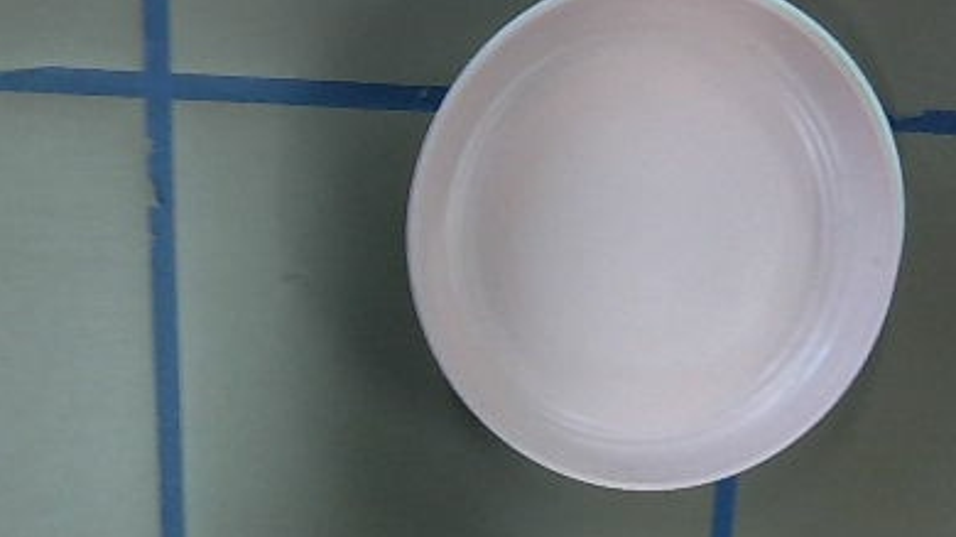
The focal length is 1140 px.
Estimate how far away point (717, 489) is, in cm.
51.6
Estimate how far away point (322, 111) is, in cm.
45.3
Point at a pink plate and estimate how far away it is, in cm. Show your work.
Position in the image: (655, 209)
Opposite edges: (416, 180), (892, 276)
Apparent size = sqrt((892 - 416)^2 + (276 - 180)^2) = 486 px
True size: about 20.1 cm
Depth = focal length * true size / apparent size = 1140 * 20.1 / 486 = 47.1 cm
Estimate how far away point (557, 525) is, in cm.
51.0
